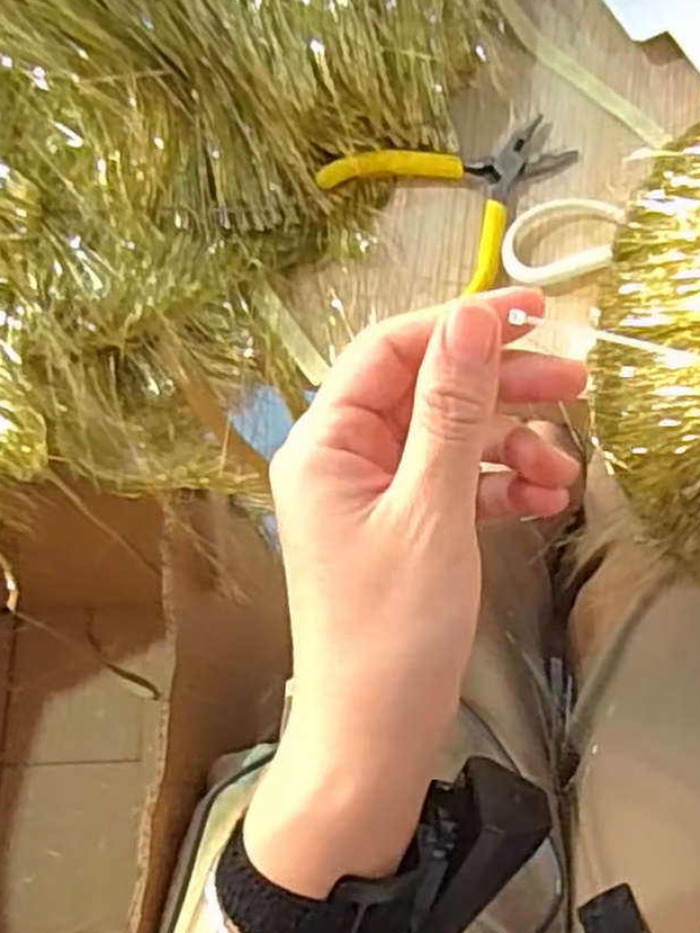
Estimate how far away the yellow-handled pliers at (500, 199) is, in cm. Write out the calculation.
Edge pixels: (324, 166), (494, 287)
Actual size parallel to the image plane ≈ 9.6 cm
Size in the image = √((494 − 324)² + (287 − 166)²) = 209 px
Focal length ≈ 900 px
Depth = focal length × actual size ÷ size in the image = 900 × 9.6 ÷ 209 = 41.3 cm
